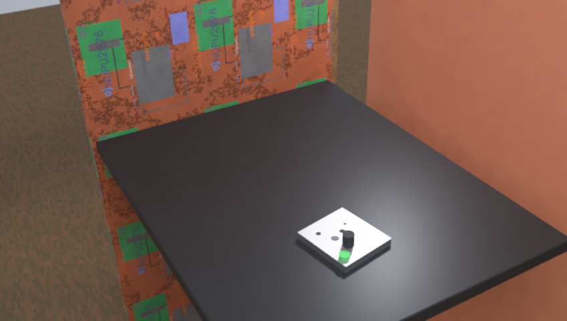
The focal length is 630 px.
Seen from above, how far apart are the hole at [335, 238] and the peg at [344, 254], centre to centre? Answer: approx. 5.4 centimetres
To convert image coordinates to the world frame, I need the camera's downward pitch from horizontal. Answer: approx. 32 deg
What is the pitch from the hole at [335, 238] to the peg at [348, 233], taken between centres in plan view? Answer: approx. 2.9 centimetres
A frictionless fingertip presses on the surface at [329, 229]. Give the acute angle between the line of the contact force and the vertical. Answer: approx. 0 deg
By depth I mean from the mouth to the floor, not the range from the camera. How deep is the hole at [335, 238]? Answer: approx. 0.7 centimetres
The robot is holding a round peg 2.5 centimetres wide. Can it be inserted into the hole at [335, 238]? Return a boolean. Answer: false
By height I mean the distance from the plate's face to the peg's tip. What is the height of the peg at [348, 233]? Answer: approx. 2.5 centimetres
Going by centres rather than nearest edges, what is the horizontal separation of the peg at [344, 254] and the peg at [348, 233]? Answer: approx. 3.5 centimetres
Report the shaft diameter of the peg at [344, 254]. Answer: approx. 2.0 centimetres
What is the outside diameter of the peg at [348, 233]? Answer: approx. 2.2 centimetres
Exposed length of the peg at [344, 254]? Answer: approx. 0.7 centimetres
